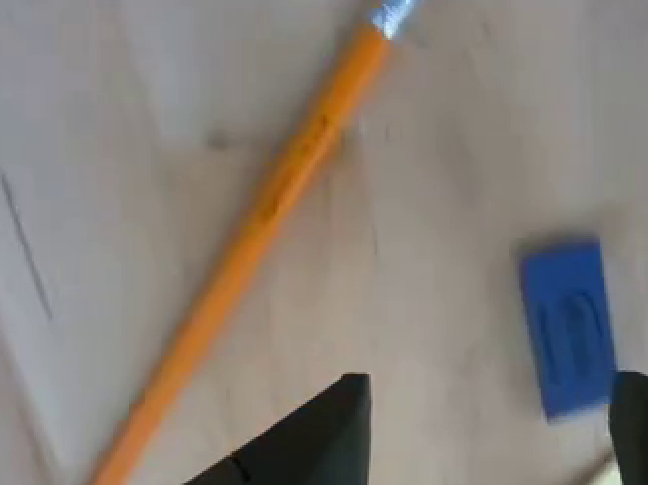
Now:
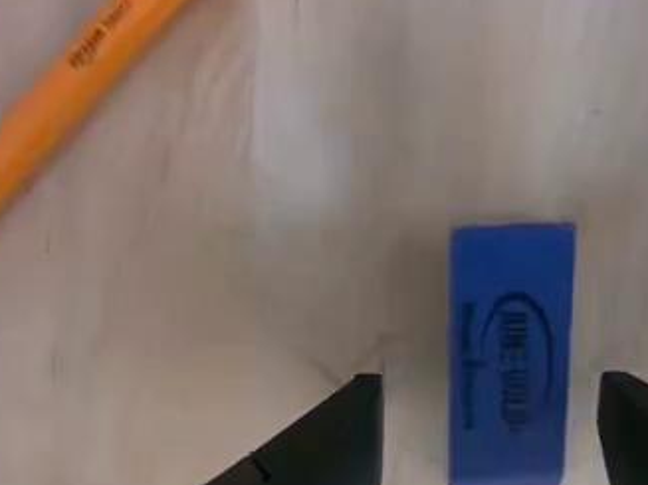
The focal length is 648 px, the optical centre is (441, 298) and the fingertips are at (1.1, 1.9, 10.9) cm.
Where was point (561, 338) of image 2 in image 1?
[603, 311]
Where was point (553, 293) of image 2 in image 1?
[594, 285]
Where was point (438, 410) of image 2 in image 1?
[530, 374]
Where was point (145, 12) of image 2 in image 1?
[305, 178]
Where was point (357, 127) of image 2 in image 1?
[442, 210]
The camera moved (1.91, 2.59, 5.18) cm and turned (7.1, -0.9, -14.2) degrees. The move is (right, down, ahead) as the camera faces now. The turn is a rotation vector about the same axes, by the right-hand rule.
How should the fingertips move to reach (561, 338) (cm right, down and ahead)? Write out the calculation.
Match in image 1: (603, 311)
Lens distortion: small
With the camera's turn undone = (603, 311) rotated by (-7.1, 0.9, 14.2) degrees = (598, 433)
Disparity in y = 433 - 338 = 95 px
Pixels from centre = 433 - 298 = 135 px
Depth = (focal length * move down - pixels from centre * move ahead) / disparity = (648 * 2.59 - 135 * 5.18) / 95 = (1678.32 - 699.3) / 95 = 979.02 / 95 = 10.3 cm
Right of the camera = (x - centre x) * depth / focal length = (561 - 441) * 10.3 / 648 = 1.9 cm
Down from the camera = (y - centre y) * depth / focal length = (338 - 298) * 10.3 / 648 = 0.6 cm
From the fingertips = (right, down, depth) - fingertips = (1.9, 0.6, 10.3) - (1.1, 1.9, 10.9) = (0.8, -1.3, -0.6) cm
Between the fingers? maybe
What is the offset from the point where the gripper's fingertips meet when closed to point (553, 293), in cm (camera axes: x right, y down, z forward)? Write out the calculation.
Match in image 1: (594, 285)
Lens distortion: small
With the camera's turn undone = (594, 285) rotated by (-7.1, 0.9, 14.2) degrees = (595, 405)
Disparity in y = 405 - 293 = 112 px
Pixels from centre = 405 - 298 = 107 px
Depth = (focal length * move down - pixels from centre * move ahead) / disparity = (648 * 2.59 - 107 * 5.18) / 112 = (1678.32 - 554.26) / 112 = 1124.06 / 112 = 10.0 cm
Right of the camera = (x - centre x) * depth / focal length = (553 - 441) * 10.0 / 648 = 1.7 cm
Down from the camera = (y - centre y) * depth / focal length = (293 - 298) * 10.0 / 648 = -0.1 cm
From the fingertips = (right, down, depth) - fingertips = (1.7, -0.1, 10.0) - (1.1, 1.9, 10.9) = (0.6, -2.0, -0.9) cm
Between the fingers? no
